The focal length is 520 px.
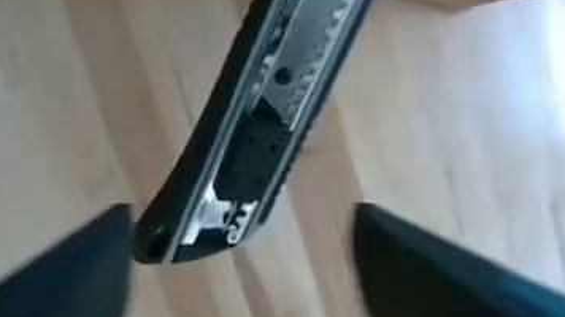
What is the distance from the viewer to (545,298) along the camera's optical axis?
7.3 centimetres

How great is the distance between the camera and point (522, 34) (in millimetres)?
358

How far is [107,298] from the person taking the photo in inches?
3.24

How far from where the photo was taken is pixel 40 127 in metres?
0.245

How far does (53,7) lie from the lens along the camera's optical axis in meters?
0.242

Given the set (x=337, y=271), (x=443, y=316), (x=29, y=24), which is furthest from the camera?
(x=337, y=271)

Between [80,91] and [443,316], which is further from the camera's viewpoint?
[80,91]

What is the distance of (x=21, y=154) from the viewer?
0.242 m

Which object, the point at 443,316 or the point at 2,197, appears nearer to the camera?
the point at 443,316

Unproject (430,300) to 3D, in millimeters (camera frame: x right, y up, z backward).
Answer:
(22, -21, -82)

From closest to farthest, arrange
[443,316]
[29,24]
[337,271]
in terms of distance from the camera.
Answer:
[443,316] < [29,24] < [337,271]

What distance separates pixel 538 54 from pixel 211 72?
22.4 centimetres

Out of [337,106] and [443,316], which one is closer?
[443,316]

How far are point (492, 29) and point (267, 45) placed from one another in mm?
262

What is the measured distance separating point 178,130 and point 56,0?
0.092 metres

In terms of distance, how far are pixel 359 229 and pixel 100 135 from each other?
187 millimetres

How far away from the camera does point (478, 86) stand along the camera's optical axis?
13.72 inches

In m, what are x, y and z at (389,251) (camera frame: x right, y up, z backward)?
(0.018, -0.016, -0.093)

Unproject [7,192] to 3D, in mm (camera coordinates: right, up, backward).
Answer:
(-139, -18, -241)

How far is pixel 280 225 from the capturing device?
30.4cm

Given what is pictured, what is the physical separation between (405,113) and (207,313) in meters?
0.169

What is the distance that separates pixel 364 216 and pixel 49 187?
196 millimetres

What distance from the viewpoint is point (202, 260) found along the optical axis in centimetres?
28.7
